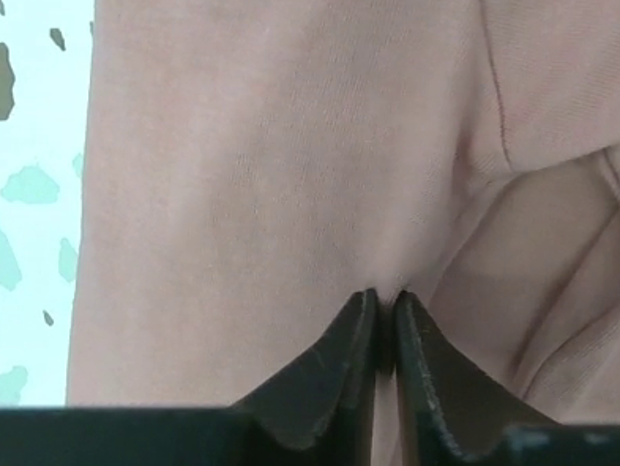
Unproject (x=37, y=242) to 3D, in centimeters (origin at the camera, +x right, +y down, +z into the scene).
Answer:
(-8.1, 0.3, 19.8)

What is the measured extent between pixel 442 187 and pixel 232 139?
0.049 metres

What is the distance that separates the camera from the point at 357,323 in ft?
0.390

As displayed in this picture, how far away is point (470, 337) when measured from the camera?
0.150m

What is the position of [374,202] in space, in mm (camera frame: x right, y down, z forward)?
(15, -7, 138)

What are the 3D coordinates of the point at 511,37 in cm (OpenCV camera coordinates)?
(3.9, -3.8, 11.6)

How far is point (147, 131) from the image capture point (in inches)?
6.21

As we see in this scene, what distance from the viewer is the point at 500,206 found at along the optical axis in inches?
5.36

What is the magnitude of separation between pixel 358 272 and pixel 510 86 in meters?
0.054

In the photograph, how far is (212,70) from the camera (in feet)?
0.476

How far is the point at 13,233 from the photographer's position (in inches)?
7.86

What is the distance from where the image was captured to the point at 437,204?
132mm

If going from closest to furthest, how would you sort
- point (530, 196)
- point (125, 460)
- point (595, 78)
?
point (125, 460) < point (595, 78) < point (530, 196)

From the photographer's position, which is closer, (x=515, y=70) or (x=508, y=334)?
(x=515, y=70)

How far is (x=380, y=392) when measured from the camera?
14.4 centimetres

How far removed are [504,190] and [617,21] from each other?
1.64 inches

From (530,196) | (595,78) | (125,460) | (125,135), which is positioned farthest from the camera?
(125,135)

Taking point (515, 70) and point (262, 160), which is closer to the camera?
point (515, 70)

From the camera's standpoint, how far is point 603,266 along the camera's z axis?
5.15 inches

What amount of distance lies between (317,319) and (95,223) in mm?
66

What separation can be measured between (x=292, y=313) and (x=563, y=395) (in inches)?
2.66

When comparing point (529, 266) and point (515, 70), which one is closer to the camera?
point (515, 70)

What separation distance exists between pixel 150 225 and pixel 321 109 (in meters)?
0.056
